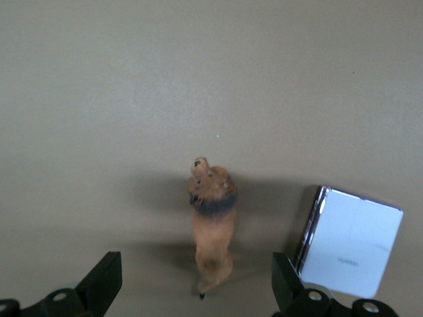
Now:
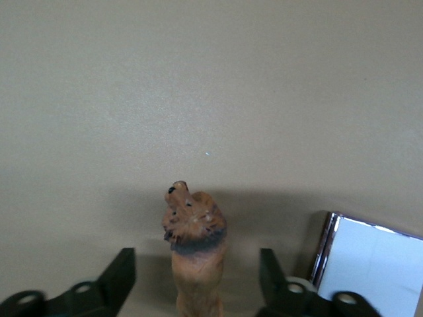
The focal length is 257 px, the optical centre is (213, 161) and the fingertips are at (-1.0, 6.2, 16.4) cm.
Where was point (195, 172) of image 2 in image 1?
[208, 152]
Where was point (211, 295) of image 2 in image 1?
[224, 249]
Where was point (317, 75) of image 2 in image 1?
[312, 69]
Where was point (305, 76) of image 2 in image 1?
[302, 69]
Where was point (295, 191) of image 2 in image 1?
[291, 169]
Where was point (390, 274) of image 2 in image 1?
[367, 235]
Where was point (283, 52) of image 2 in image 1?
[283, 48]
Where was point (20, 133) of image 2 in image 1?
[54, 118]
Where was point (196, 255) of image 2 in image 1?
[215, 215]
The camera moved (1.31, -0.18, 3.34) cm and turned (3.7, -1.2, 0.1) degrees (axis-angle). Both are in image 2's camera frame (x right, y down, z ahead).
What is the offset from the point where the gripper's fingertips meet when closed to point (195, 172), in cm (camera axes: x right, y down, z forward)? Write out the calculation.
In image 1: (208, 152)
Lens distortion: small
Corrected for the turn = (208, 152) rotated by (-3.7, 1.2, -0.1) degrees = (213, 169)
Shift in x = 213 - 195 = 18 px
Pixels from centre = 213 - 213 = 0 px
Depth = (focal length * move right - pixels from centre * move ahead) / shift = (257 * 1.31 - 0 * 3.34) / 18 = (336.67 - 0) / 18 = 336.67 / 18 = 18.7 cm
Right of the camera = (x - centre x) * depth / focal length = (195 - 213) * 18.7 / 257 = -1.3 cm
Down from the camera = (y - centre y) * depth / focal length = (172 - 161) * 18.7 / 257 = 0.8 cm
From the fingertips = (right, down, depth) - fingertips = (-1.3, 0.8, 18.7) - (-1.0, 6.2, 16.4) = (-0.3, -5.4, 2.3) cm
Between the fingers? no
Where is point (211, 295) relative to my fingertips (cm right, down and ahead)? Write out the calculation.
In image 1: (224, 249)
Lens distortion: small
Corrected for the turn = (224, 249) rotated by (-3.7, 1.2, -0.1) degrees = (230, 268)
Shift in y = 268 - 295 = -27 px
Pixels from centre = 268 - 161 = 107 px
Depth = (focal length * move down - pixels from centre * move ahead) / shift = (257 * (-0.18) - 107 * 3.34) / (-27) = (-46.26 - 357.38) / (-27) = -403.64 / (-27) = 14.9 cm
Right of the camera = (x - centre x) * depth / focal length = (211 - 213) * 14.9 / 257 = -0.1 cm
Down from the camera = (y - centre y) * depth / focal length = (295 - 161) * 14.9 / 257 = 7.8 cm
From the fingertips = (right, down, depth) - fingertips = (-0.1, 7.8, 14.9) - (-1.0, 6.2, 16.4) = (0.9, 1.6, -1.5) cm
Between the fingers? maybe
